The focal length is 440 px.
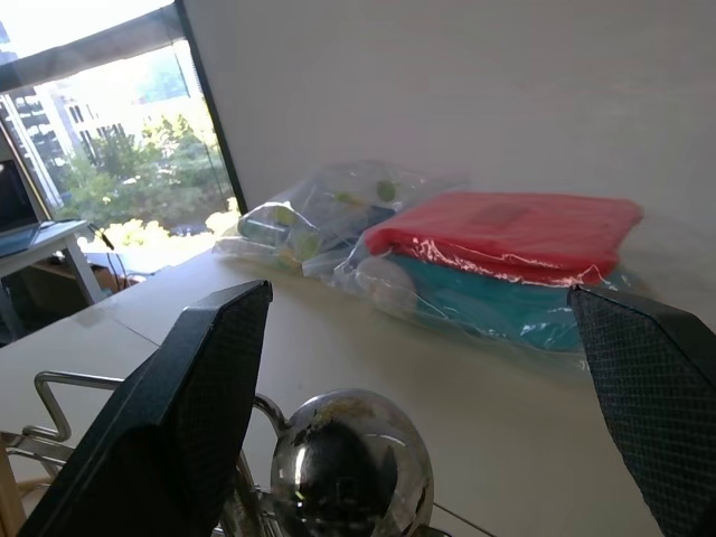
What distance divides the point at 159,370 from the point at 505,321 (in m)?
0.341

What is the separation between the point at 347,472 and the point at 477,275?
0.317m

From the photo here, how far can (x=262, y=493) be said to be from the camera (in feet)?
0.376

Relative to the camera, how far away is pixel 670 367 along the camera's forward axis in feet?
0.225

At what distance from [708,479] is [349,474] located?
63mm

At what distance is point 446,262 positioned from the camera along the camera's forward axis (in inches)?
15.88

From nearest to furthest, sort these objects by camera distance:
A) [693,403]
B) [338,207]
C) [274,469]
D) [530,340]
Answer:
[693,403] → [274,469] → [530,340] → [338,207]

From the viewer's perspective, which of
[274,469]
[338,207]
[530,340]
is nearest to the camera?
[274,469]

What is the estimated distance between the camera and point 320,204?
0.630 meters

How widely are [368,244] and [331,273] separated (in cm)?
6.7

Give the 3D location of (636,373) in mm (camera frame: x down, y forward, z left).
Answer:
(19, 77, -50)

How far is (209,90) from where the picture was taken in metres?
1.015

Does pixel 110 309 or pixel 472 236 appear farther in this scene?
pixel 110 309

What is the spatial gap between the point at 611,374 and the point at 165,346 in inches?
3.20

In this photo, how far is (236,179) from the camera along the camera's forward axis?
110.4cm

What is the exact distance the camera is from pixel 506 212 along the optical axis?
1.444ft

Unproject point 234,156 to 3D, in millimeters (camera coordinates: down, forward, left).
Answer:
(-271, 1067, 287)

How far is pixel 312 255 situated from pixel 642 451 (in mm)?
477

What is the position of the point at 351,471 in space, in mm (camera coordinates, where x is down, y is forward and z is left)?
(45, 96, 0)

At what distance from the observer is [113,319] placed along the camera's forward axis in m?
0.613

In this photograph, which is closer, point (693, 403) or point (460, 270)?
point (693, 403)

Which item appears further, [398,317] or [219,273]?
[219,273]

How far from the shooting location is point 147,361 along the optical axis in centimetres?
6.6
